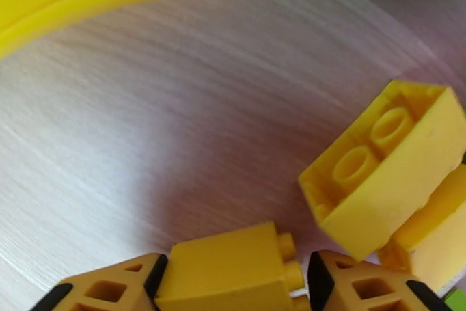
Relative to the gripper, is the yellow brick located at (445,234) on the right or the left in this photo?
right

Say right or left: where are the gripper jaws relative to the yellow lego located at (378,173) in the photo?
left

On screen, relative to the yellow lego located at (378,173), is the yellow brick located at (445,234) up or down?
down

